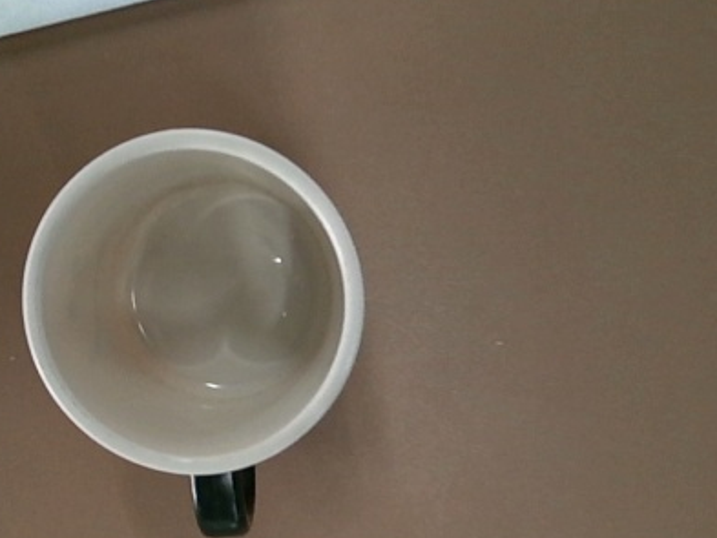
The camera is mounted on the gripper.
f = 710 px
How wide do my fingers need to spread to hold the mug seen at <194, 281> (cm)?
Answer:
9.9 centimetres.
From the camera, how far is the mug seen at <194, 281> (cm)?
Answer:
28.4 centimetres.
